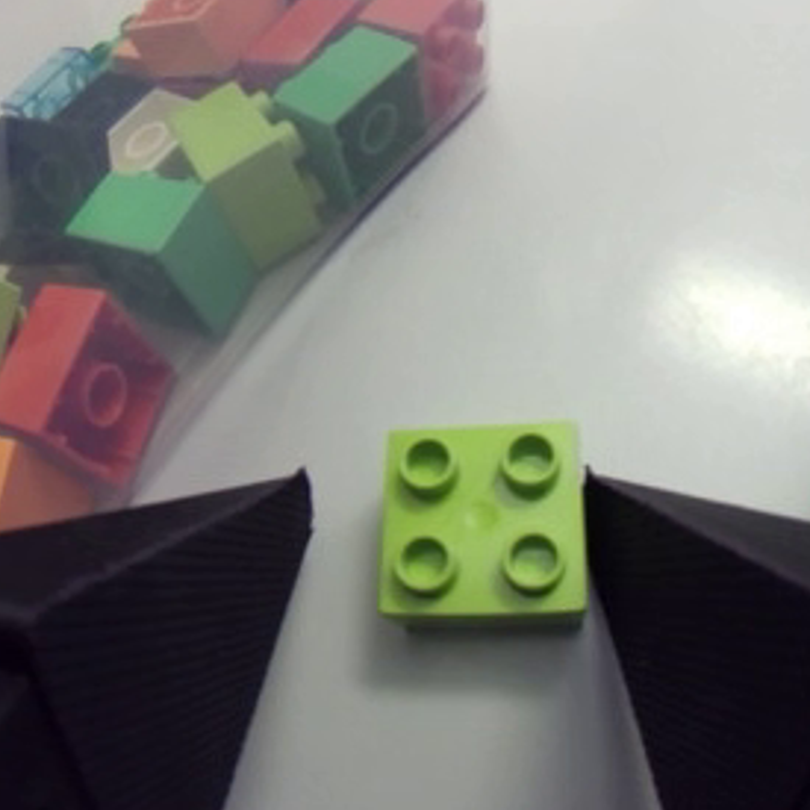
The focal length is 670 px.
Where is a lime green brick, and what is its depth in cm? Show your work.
Position in the image: (484, 522)
Opposite edges: (381, 521), (581, 521)
Span in pixels = 581 − 381 = 200 px
Physical span ≈ 3.1 cm
Depth = focal length × physical span ÷ span in pixels = 670 × 3.1 ÷ 200 = 10.4 cm
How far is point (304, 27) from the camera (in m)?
0.113
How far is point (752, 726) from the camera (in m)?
0.051
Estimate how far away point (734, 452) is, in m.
0.116
